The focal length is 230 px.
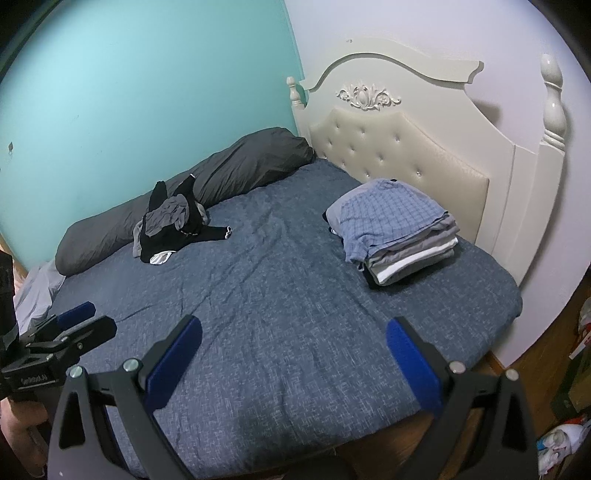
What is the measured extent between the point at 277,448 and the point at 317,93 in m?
1.38

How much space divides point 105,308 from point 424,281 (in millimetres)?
1170

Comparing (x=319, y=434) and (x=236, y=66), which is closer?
(x=319, y=434)

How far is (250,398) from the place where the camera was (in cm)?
40.5

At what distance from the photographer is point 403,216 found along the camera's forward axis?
0.47 metres

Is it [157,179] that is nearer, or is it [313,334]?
[313,334]

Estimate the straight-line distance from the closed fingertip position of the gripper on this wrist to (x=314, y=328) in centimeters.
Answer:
40.8

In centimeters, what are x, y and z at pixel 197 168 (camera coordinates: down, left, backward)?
(-51.2, 58.4, -119.8)

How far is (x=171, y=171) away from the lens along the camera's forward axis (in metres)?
1.23

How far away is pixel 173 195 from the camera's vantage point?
3.557 feet

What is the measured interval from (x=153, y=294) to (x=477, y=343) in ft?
3.30

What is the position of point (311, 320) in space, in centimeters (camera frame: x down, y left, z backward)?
(15.8, -3.8, -53.1)

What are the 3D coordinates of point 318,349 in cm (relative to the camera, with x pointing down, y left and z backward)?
(20.7, -5.0, -46.5)

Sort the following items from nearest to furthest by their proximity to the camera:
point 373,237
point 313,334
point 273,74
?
1. point 373,237
2. point 313,334
3. point 273,74

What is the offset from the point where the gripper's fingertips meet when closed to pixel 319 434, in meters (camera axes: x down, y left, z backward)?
(0.292, -0.042, -0.191)

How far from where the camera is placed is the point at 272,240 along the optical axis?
32.70 inches

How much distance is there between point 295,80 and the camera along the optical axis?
1175mm

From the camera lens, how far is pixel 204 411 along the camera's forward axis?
0.39 meters

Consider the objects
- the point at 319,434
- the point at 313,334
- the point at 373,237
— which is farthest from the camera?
the point at 313,334

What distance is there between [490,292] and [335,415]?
455 mm

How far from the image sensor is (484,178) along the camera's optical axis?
0.42 m

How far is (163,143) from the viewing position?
1.13 meters

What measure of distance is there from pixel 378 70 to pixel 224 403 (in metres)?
1.06

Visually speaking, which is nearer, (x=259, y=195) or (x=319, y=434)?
(x=319, y=434)

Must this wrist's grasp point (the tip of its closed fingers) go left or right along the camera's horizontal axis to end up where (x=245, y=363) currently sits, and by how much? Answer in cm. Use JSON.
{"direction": "left", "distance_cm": 11.9}

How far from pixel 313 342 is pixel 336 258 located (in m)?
0.28

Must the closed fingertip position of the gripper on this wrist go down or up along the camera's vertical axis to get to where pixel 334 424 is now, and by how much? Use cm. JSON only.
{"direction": "down", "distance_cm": 27.3}
